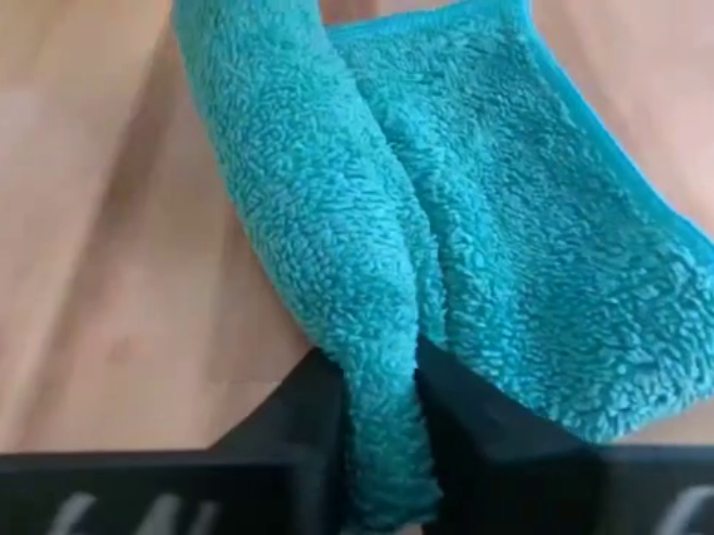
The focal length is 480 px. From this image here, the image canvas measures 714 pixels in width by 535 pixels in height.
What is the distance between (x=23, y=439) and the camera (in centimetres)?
9.1

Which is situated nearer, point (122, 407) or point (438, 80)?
point (122, 407)

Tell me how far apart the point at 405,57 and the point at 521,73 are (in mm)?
32

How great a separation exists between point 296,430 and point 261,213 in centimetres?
5.4

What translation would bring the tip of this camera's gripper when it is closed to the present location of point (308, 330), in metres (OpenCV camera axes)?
(-0.013, -0.007, -0.018)

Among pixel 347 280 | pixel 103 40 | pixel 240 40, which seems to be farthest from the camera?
pixel 103 40

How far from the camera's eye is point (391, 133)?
0.124 meters

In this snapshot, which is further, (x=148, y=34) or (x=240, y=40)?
(x=148, y=34)

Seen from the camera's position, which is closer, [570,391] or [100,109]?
[570,391]

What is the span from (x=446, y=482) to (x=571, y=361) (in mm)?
42

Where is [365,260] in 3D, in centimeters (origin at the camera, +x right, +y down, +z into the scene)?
(0.1, -0.1, 9.4)

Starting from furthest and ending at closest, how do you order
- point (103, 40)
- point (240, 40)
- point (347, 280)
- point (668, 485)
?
point (103, 40), point (240, 40), point (347, 280), point (668, 485)

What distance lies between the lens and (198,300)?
10.2cm

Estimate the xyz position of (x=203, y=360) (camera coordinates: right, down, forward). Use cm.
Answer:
(-3.1, 1.9, 9.6)

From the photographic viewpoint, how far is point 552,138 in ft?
0.405

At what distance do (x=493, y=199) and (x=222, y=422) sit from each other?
0.078 m

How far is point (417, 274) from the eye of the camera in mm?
103

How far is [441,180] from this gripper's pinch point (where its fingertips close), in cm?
4.4

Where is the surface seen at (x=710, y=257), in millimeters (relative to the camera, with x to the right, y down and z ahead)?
(71, -2, 101)

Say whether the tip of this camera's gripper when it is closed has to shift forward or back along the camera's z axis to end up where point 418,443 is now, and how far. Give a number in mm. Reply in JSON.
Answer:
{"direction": "back", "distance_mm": 31}

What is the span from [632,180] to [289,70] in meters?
0.084

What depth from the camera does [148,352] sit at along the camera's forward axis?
9.8 cm

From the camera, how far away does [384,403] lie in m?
0.081

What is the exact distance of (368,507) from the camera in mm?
79

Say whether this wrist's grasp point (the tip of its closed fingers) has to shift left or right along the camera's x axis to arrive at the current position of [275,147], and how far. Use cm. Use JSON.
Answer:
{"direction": "left", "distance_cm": 2.2}

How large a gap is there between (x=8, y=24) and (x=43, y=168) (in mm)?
69

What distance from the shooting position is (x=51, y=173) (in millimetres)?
124
